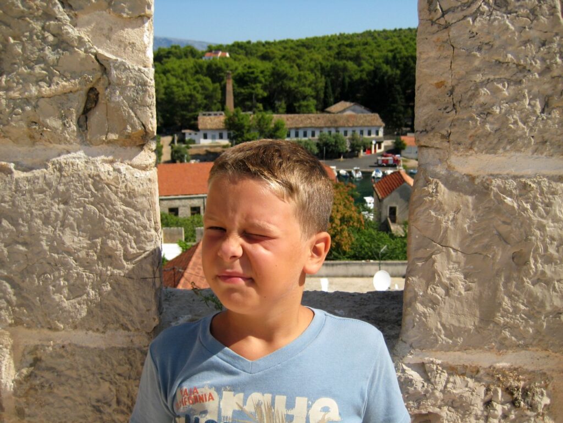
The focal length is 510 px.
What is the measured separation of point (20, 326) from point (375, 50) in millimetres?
66681

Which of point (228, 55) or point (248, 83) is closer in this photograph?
point (248, 83)

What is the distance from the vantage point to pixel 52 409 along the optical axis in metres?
1.51

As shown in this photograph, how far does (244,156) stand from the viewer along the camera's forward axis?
1.19m

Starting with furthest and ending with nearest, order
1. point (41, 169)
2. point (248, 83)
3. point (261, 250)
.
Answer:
point (248, 83), point (41, 169), point (261, 250)

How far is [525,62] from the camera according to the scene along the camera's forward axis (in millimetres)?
1217

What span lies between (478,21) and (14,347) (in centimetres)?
152

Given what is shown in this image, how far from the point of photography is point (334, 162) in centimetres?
4438

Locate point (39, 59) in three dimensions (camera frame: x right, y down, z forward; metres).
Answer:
(-0.62, -0.39, 1.33)

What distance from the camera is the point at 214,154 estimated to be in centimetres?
4503

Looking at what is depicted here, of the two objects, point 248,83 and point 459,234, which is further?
point 248,83

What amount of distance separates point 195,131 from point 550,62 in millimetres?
49773

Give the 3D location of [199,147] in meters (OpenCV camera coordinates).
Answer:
(-7.36, -5.73, 46.06)

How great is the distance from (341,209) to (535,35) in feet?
55.8

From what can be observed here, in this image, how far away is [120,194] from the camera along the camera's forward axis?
54.1 inches

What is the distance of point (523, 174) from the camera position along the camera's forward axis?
127 centimetres

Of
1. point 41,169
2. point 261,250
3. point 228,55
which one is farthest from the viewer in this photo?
point 228,55

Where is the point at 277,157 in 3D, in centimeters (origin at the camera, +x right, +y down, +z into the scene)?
(-1, -12, 120)

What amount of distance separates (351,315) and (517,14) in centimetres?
95

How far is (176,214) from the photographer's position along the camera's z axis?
2430 cm

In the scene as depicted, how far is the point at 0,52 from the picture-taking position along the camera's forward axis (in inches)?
52.2

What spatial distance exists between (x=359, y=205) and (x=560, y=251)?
73.0 feet

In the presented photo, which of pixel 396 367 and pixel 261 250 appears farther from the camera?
pixel 396 367
